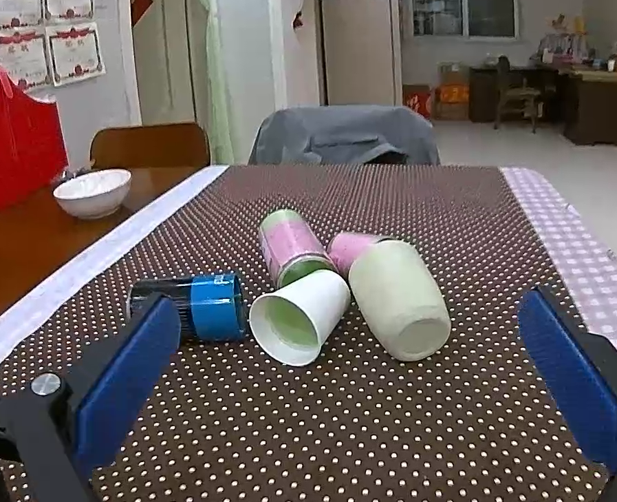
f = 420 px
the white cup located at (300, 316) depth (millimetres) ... 386
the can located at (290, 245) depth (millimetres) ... 458
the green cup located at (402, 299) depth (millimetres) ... 350
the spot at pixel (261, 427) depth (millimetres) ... 314
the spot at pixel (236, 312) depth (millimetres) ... 383
